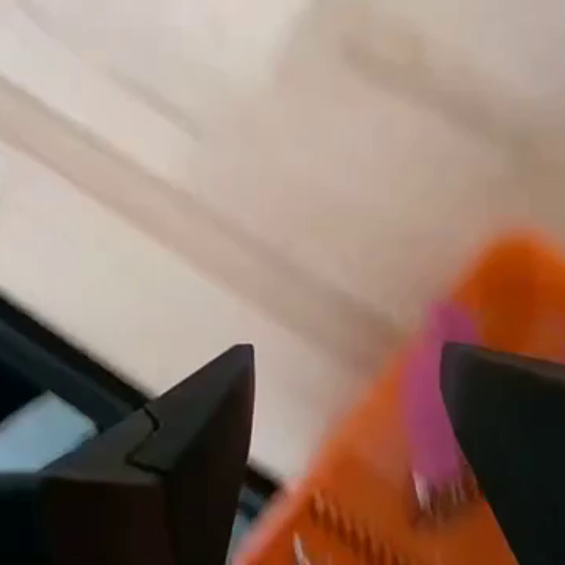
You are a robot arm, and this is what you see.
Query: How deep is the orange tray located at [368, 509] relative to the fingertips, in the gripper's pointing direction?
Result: Roughly 7.4 centimeters.
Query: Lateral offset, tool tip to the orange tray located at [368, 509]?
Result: 1.5 centimeters to the right.
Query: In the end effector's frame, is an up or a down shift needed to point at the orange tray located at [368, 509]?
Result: Down.
